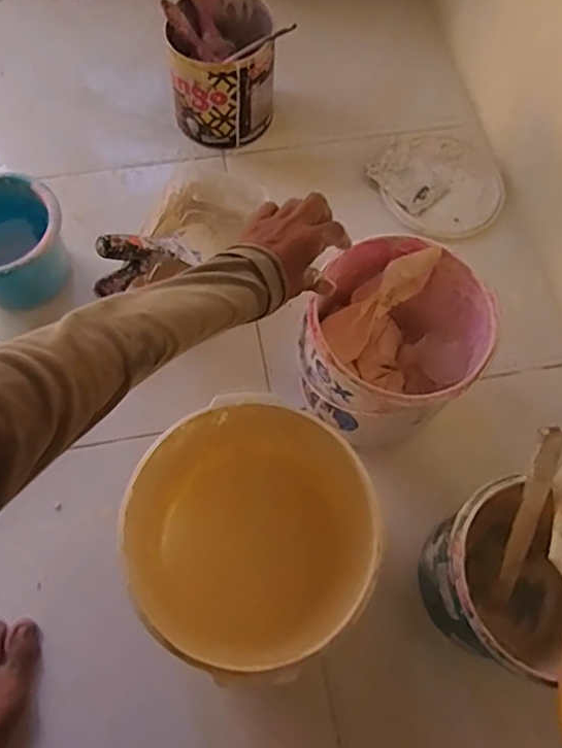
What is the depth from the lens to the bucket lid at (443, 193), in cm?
87.4
